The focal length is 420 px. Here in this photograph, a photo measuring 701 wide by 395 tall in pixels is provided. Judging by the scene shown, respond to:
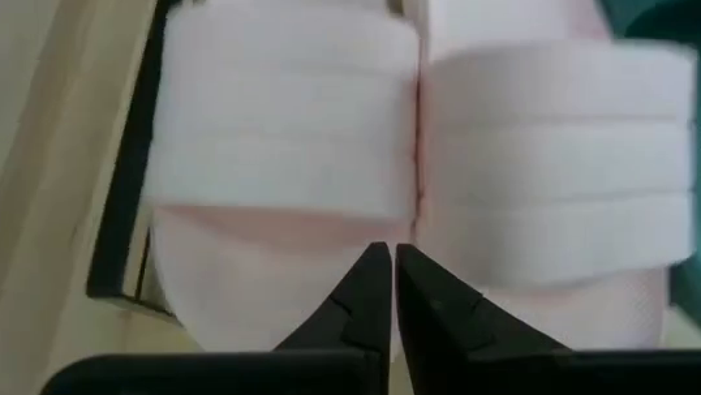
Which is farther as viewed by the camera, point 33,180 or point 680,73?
point 33,180

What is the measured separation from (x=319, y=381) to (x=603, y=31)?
7.93 inches

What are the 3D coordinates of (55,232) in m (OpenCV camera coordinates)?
(-0.215, 0.026, 0.313)

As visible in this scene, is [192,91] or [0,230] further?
[0,230]

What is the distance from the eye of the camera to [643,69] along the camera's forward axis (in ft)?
0.425

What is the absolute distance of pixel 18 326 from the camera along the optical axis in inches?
11.35

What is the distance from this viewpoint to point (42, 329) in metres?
0.289

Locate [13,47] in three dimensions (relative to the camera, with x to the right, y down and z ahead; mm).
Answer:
(-294, -131, 371)

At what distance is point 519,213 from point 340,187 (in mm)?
54

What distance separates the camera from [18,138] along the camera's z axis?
0.339 metres

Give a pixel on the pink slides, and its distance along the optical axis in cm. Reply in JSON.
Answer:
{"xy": [417, 179], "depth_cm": 14.7}

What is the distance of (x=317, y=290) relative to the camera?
0.147 m

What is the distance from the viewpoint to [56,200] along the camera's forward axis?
32.3cm

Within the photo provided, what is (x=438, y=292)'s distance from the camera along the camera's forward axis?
3.07 inches

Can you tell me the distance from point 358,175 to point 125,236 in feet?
0.247

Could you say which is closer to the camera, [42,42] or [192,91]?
[192,91]

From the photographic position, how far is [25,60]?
367 mm
